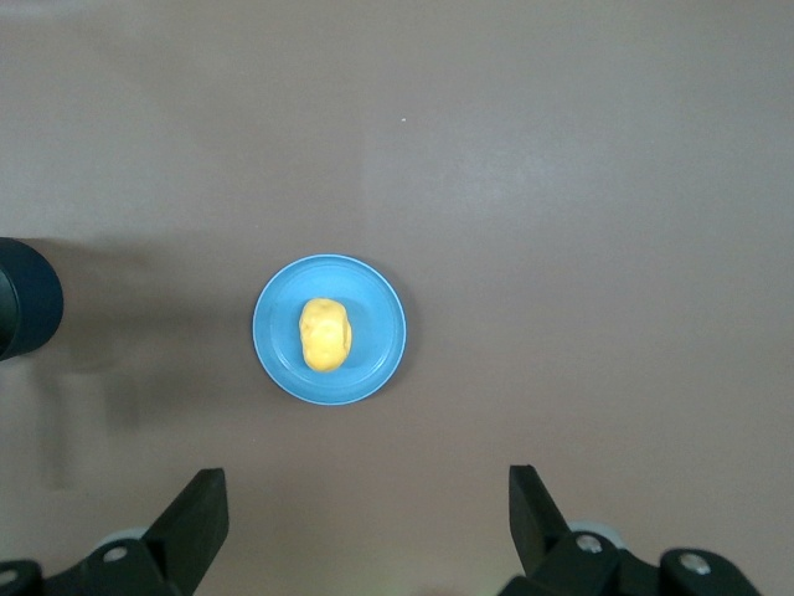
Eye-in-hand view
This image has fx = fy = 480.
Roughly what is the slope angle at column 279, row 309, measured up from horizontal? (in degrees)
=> 13
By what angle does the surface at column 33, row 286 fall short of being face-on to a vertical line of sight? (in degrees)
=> 83
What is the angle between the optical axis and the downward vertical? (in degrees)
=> 9
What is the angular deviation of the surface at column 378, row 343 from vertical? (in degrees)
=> 82
